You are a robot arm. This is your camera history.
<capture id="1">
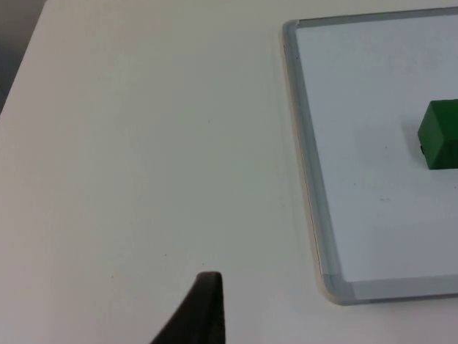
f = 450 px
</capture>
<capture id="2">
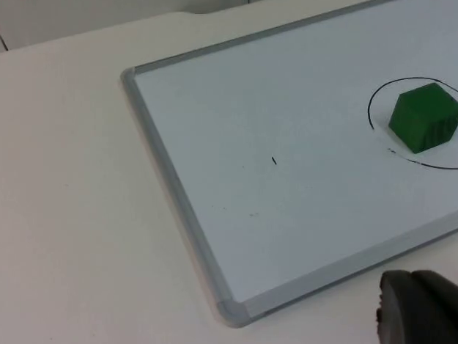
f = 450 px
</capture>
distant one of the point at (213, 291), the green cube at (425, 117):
the green cube at (425, 117)
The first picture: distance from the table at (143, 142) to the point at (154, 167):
37 millimeters
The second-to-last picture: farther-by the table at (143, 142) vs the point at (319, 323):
130 millimeters
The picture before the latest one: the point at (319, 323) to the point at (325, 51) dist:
343 millimeters
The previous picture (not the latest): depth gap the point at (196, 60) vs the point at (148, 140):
76 millimeters
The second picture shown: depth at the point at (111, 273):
420 millimeters
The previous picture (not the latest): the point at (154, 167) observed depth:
476 millimeters
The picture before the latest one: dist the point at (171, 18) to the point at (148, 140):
224 millimeters
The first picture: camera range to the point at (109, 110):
530 millimeters
